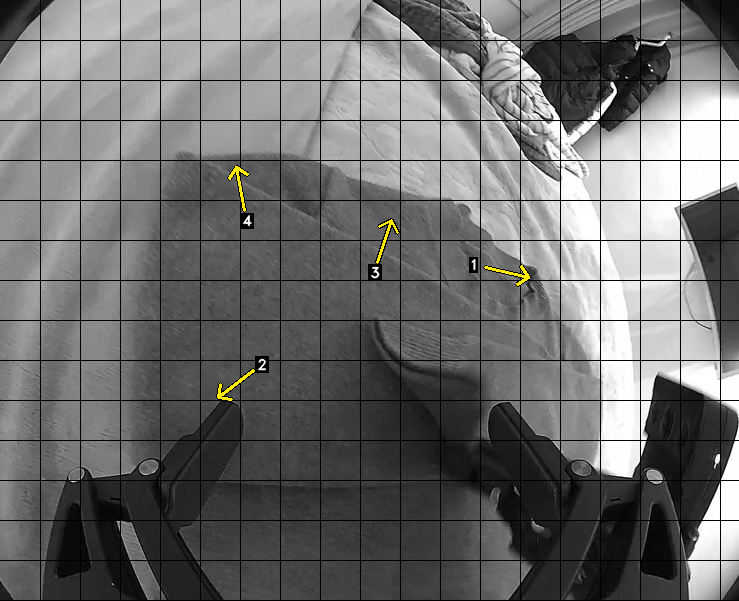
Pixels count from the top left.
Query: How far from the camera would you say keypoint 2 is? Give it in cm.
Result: 11.3
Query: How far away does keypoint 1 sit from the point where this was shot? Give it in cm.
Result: 27.3
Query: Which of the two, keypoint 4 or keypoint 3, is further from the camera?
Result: keypoint 3
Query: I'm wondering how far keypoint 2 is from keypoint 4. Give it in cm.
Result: 12.5
